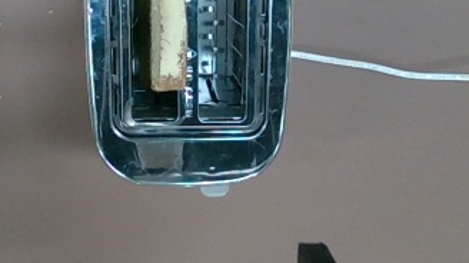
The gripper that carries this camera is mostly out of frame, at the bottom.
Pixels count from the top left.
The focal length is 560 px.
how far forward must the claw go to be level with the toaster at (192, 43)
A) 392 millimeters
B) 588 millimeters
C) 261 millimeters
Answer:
C
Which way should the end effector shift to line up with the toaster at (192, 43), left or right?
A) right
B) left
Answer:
A
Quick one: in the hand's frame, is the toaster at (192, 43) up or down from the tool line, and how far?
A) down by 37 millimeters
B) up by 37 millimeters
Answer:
B
